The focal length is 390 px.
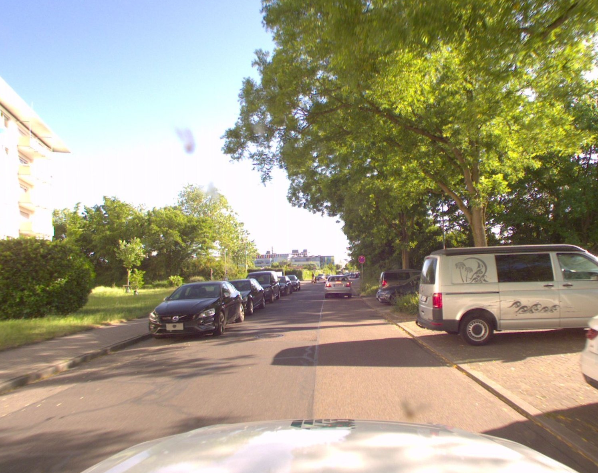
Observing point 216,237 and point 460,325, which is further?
point 216,237

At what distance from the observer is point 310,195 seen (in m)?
27.7

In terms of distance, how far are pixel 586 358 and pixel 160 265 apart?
176 feet

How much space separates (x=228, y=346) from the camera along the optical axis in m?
8.50

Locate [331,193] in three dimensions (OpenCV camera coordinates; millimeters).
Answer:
(1955, -2375, 22729)

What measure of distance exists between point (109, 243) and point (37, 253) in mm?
43561

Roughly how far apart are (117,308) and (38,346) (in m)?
7.33

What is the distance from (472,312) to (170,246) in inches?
1815

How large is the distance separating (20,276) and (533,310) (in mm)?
14193

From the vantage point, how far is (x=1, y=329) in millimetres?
9968

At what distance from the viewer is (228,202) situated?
6312cm

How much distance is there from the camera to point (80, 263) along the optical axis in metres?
14.2

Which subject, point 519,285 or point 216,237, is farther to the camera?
point 216,237

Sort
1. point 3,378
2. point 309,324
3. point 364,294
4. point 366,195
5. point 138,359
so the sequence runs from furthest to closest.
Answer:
point 364,294, point 366,195, point 309,324, point 138,359, point 3,378

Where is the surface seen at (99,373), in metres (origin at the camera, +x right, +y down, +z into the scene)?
(-3.33, 2.29, 6.53)

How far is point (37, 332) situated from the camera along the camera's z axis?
1017 centimetres

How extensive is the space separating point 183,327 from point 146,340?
1.42m

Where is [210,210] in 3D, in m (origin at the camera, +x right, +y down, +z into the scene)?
(-12.95, -3.59, 58.75)

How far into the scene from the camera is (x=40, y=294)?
12598 millimetres

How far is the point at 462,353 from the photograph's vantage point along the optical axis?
6959mm

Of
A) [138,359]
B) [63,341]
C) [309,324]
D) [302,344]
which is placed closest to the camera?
[138,359]

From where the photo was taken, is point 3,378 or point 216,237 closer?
point 3,378

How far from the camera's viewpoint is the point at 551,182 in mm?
27081
